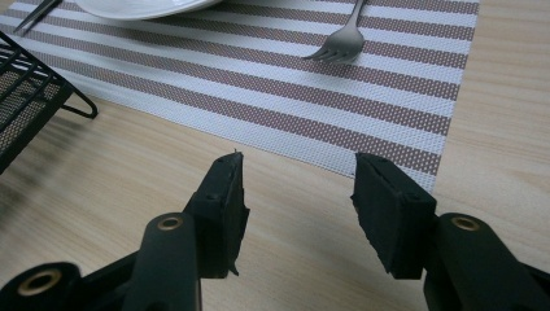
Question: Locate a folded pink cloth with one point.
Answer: Not in frame.

